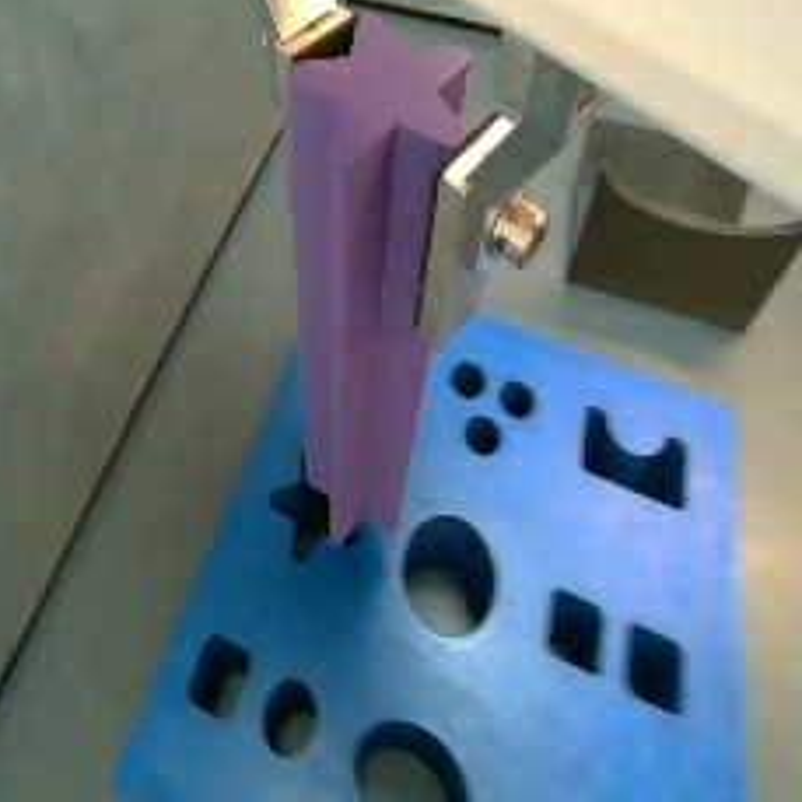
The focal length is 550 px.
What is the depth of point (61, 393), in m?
0.313
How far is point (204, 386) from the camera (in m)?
0.360
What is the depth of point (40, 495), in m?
0.297
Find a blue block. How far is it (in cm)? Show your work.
Location: (583, 509)
Edge pixels: (208, 558), (737, 558)
Size in pixels = 737 - 208 = 529 px
Real size ~ 24.4 cm
Depth = focal length * real size / size in pixels = 550 * 24.4 / 529 = 25.4 cm
